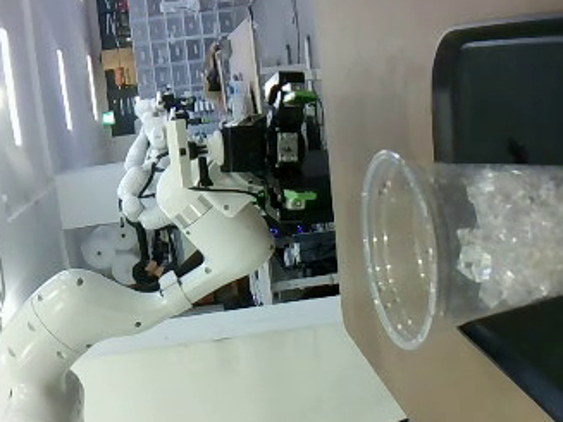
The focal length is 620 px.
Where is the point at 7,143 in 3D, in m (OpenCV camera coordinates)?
(-2.181, -0.595, 4.626)

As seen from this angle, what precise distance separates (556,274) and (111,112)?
714.3cm

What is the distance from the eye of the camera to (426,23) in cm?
56.2

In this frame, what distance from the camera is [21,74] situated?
501.1 centimetres

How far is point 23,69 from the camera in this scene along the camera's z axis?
16.518 feet

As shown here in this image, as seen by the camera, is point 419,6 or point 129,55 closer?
point 419,6

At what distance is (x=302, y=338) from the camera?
6.244ft

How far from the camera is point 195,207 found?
0.743 meters

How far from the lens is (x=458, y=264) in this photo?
24.8cm

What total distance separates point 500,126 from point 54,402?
648mm

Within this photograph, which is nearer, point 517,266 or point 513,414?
point 517,266

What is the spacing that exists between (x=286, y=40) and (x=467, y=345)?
4.869 meters

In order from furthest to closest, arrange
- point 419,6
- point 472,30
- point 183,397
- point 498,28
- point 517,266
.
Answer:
point 183,397
point 419,6
point 472,30
point 498,28
point 517,266

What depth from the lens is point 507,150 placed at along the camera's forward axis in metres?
0.449

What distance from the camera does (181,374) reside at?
1860 millimetres

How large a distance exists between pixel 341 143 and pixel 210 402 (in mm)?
1247

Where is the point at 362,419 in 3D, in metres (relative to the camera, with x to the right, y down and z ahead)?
(0.281, 0.698, 1.991)

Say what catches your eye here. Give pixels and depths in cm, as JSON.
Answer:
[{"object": "iced cup", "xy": [515, 245], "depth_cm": 25.8}]
